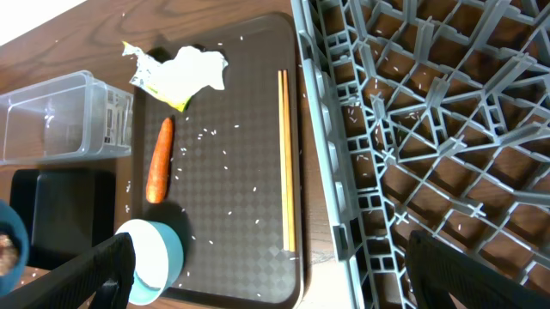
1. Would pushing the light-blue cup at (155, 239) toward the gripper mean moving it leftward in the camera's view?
No.
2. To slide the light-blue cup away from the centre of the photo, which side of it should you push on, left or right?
Right.
